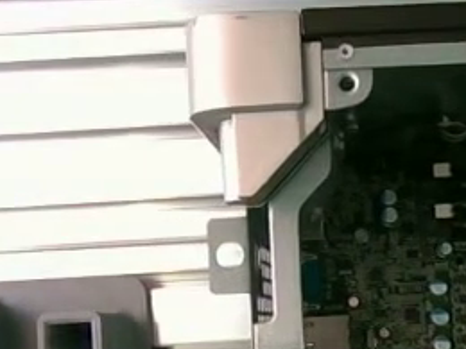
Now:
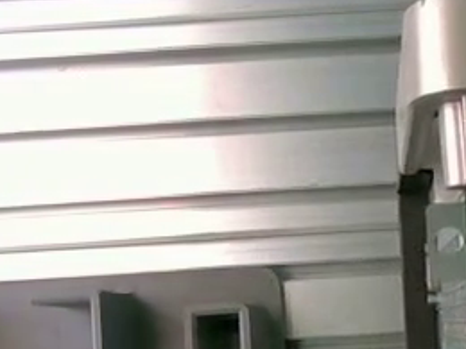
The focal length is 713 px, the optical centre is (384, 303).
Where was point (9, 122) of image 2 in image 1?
out of view
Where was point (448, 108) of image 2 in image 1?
[225, 125]
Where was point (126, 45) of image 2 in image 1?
out of view
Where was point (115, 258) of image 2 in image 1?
out of view
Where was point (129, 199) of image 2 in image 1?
out of view
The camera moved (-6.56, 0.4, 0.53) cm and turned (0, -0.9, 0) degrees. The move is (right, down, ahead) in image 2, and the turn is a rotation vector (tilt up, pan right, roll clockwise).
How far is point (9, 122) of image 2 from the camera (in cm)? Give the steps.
Same point in image 1: out of view, so can't triangulate
Estimated depth ≈ 37.7 cm
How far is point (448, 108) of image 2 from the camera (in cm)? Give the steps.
Same point in image 1: (225, 125)
Lens distortion: small
Without the rotation = (225, 125) rotated by (0, 0.9, 0) degrees = (237, 126)
Parallax in x = 237 - 448 = -211 px
Pixels from centre = 237 - 384 = -147 px
Depth = (focal length · move right - pixels from centre · move ahead) / parallax = (713 · (-6.56) - (-147) · 0.53) / (-211) = (-4677.28 - (-77.91)) / (-211) = -4599.37 / (-211) = 21.8 cm
